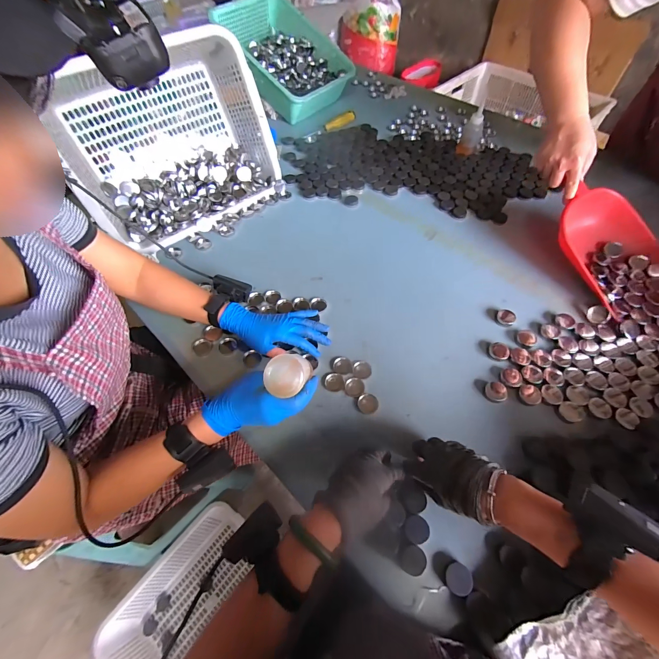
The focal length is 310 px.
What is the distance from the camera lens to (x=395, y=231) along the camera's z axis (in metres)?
0.74

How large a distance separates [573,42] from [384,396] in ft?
2.30

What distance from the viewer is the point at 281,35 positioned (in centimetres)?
106.4

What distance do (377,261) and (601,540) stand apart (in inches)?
21.73

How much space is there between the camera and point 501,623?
0.37 m

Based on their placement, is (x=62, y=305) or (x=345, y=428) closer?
(x=62, y=305)

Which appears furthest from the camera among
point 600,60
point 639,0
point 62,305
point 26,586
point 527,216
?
point 600,60

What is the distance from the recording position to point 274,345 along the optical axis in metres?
0.56

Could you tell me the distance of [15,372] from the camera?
0.30 m

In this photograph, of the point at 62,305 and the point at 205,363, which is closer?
the point at 62,305

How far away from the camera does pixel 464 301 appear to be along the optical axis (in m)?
0.63

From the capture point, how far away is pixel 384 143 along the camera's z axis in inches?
36.15

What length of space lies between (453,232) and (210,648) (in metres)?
0.80

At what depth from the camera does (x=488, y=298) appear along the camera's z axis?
0.64 metres

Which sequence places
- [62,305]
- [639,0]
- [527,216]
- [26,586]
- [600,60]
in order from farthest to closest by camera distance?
[600,60] → [26,586] → [527,216] → [639,0] → [62,305]

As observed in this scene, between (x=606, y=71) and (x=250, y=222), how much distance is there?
2006 mm

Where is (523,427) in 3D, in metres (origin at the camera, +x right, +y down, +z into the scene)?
(0.312, 0.157, 0.503)

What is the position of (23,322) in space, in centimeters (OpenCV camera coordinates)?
(-33.1, -0.7, 33.7)

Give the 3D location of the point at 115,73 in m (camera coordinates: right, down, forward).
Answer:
(-0.146, -0.175, 0.213)

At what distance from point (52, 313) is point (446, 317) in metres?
0.61

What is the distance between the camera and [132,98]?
0.68 metres

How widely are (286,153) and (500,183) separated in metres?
0.60

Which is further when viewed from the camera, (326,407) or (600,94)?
(600,94)
